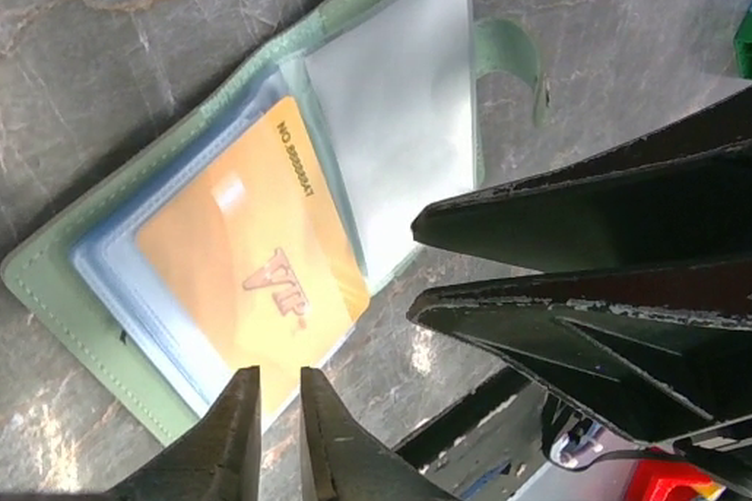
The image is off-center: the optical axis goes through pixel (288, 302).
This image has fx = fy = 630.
Find x, y, z, in m, such that the orange card is at the fingertip point plus (x, y, z) along the camera axes x right, y down, z forward. Answer: [-0.009, -0.033, 0.015]
